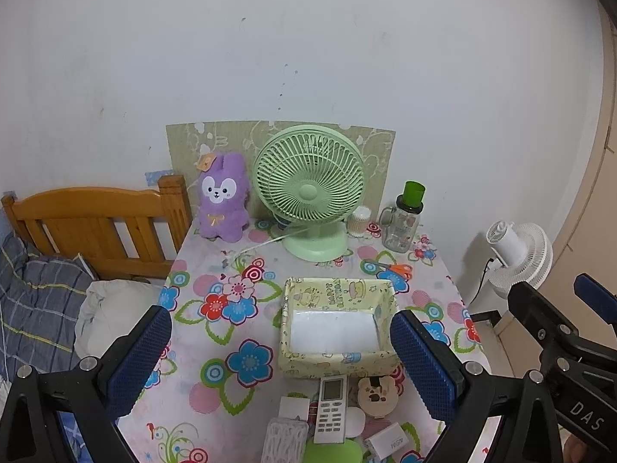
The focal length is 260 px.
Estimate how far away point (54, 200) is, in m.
0.685
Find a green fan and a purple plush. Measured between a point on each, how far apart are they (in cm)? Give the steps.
Green fan: at (308, 173), depth ≈ 44.7 cm
Purple plush: at (224, 185), depth ≈ 62.7 cm
Gap in the image plane ≈ 18.4 cm
Depth gap = 62.7 − 44.7 = 18.0 cm
Total distance = √(gap in the image plane² + depth gap²) = √(18.4² + 18.0²) = 25.7 cm
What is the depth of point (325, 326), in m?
0.475
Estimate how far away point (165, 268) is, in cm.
85.9
